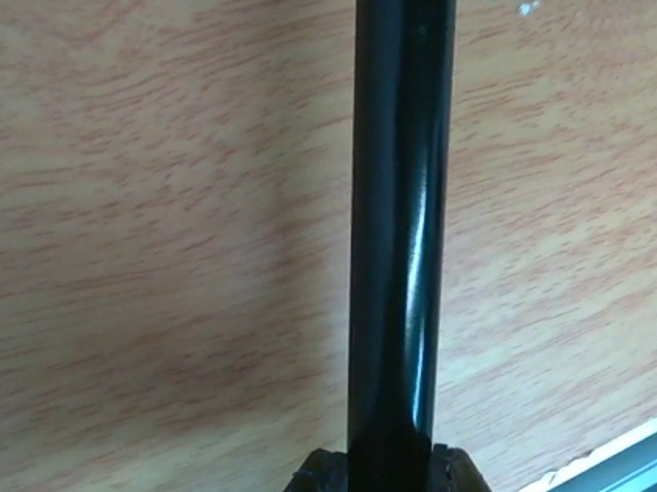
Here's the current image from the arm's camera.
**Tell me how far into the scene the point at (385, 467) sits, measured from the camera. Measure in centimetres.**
8.2 cm

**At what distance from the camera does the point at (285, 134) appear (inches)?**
4.1 in

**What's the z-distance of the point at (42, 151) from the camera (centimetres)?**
9.3 cm

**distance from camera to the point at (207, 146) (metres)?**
0.100 m

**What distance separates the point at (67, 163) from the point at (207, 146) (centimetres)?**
2.0 cm

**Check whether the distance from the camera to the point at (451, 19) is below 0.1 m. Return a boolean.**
True

